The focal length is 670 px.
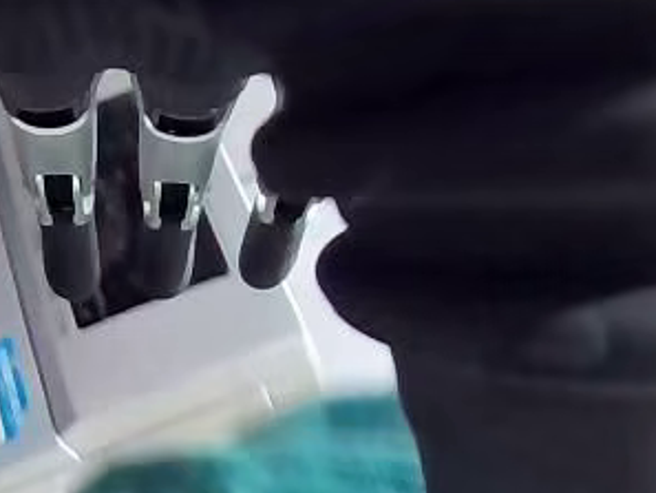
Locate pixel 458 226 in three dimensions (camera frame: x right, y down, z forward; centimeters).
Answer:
(1.2, -0.1, 6.7)

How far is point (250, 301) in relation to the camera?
11.64 inches

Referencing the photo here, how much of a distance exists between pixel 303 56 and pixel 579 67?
0.071 feet

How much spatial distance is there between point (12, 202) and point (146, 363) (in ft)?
0.426

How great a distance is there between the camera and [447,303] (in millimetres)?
69

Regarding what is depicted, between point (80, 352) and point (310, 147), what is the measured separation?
255mm

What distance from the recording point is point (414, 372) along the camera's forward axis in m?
0.075

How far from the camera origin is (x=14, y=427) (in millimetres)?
278

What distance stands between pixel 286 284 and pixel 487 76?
243 mm

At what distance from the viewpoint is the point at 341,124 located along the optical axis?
66mm

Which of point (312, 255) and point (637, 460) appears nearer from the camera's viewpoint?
point (637, 460)

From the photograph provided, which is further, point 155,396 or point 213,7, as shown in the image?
point 155,396

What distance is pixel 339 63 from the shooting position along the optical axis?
6.3cm

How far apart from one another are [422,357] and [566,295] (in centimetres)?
1.5

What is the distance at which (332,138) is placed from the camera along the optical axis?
0.067 m

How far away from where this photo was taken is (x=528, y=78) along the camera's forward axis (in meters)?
0.059

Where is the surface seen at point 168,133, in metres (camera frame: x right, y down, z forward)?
(-0.032, -0.022, 0.137)

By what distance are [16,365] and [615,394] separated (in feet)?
0.947

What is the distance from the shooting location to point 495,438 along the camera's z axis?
73 mm

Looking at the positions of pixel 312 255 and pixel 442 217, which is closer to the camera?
pixel 442 217

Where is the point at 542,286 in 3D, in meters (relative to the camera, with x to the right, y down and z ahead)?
(0.019, 0.004, 0.066)
